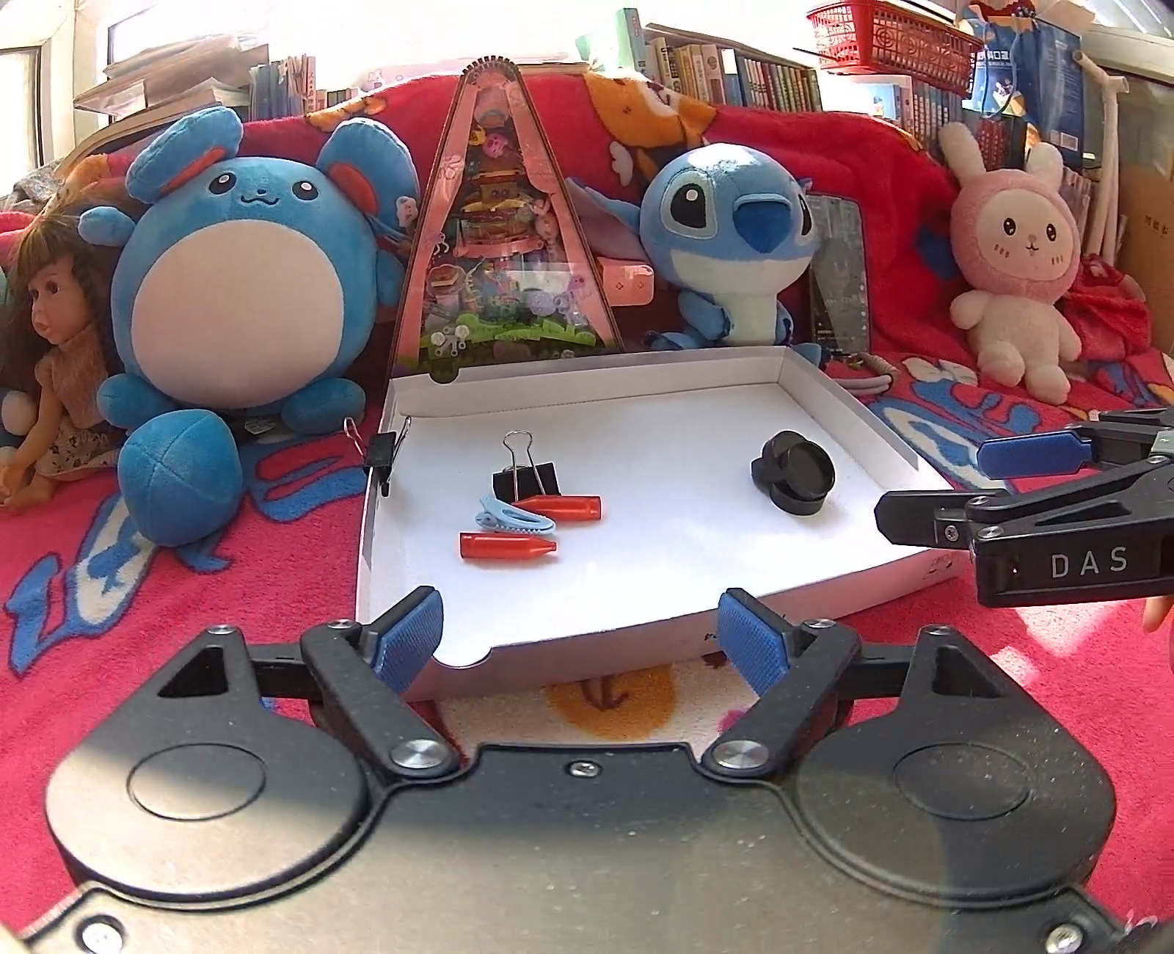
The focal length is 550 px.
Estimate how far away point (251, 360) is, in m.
0.30
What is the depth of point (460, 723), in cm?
18.7
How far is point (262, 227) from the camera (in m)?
0.27
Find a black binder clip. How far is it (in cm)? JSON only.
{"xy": [381, 452], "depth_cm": 27.2}
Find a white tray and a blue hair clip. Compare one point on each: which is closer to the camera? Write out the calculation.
White tray: at (662, 435), depth ~ 35.2 cm
Blue hair clip: at (503, 518), depth ~ 26.3 cm
Depths: 26.3 < 35.2
Closer to the camera: blue hair clip
